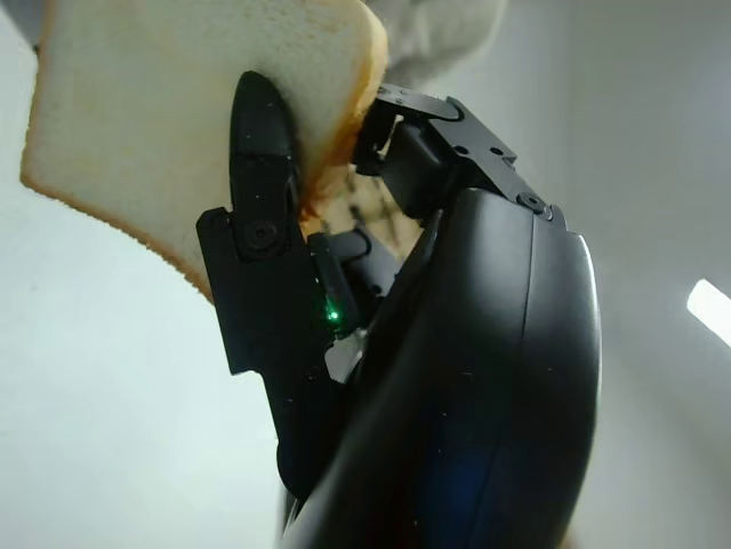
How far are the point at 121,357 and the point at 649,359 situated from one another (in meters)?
3.40

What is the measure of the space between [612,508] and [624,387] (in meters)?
0.84

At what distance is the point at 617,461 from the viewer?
93.95 inches

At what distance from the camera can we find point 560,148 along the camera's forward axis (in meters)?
2.80

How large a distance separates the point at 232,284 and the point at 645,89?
119.70 inches

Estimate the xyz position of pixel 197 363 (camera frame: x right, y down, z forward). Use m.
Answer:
(-0.209, 0.126, 0.458)

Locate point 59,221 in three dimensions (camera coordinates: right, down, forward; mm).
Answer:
(-296, -47, 342)

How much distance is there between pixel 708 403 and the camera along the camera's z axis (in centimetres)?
222.5

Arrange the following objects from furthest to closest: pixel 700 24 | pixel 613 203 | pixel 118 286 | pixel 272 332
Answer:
pixel 613 203 > pixel 700 24 > pixel 118 286 > pixel 272 332

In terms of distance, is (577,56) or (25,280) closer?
(25,280)

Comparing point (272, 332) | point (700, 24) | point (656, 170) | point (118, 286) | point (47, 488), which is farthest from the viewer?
point (656, 170)

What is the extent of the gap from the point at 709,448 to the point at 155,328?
349.7 centimetres

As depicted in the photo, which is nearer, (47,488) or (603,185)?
(47,488)

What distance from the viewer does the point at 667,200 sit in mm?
2170

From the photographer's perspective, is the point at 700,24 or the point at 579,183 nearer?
the point at 700,24

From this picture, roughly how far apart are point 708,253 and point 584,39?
1707mm

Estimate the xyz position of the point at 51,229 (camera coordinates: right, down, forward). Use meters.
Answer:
(-0.295, -0.038, 0.331)

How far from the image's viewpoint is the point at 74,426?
291 mm

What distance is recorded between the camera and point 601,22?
2.33 m

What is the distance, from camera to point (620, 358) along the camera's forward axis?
2.64m

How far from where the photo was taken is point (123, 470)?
1.040ft

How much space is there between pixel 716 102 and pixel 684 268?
3.264 feet

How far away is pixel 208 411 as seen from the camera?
447 mm
